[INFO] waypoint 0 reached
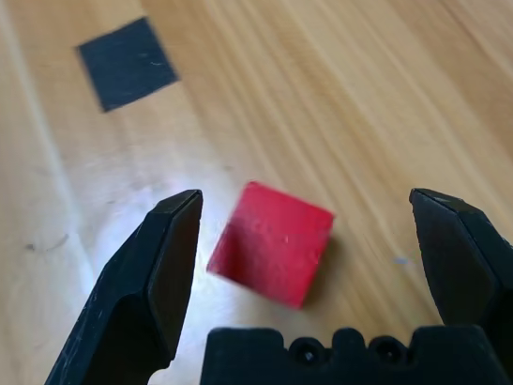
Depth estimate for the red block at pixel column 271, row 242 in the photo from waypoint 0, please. 0.141 metres
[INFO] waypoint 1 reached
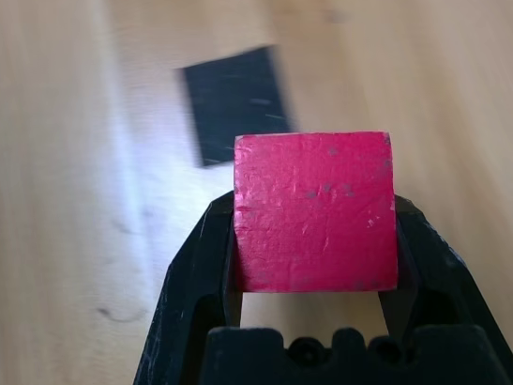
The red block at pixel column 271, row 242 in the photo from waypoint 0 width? 0.038 metres
